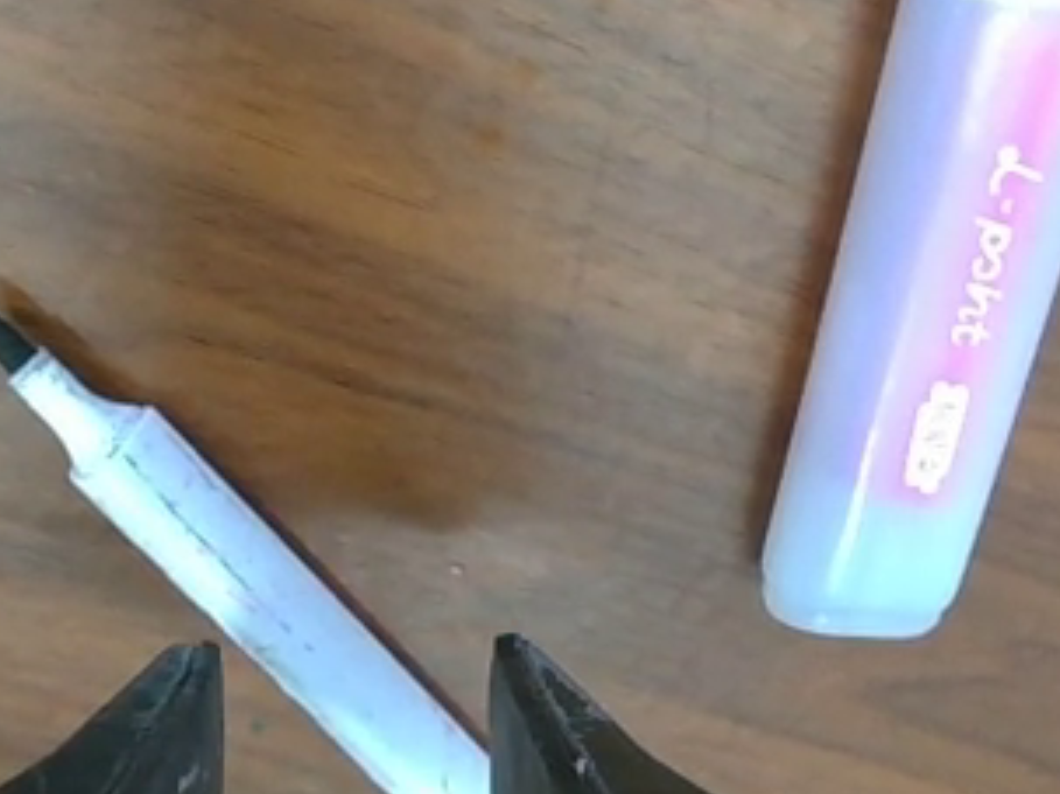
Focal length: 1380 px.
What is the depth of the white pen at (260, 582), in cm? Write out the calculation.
Real span ~ 1.3 cm
Opposite edges: (217, 626), (291, 552)
Span in the image = sqrt((291 - 217)**2 + (626 - 552)**2) = 105 px
Depth = focal length * real span / span in the image = 1380 * 1.3 / 105 = 17.1 cm
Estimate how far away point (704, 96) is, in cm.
14.7
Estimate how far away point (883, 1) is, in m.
0.143
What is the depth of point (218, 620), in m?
0.166
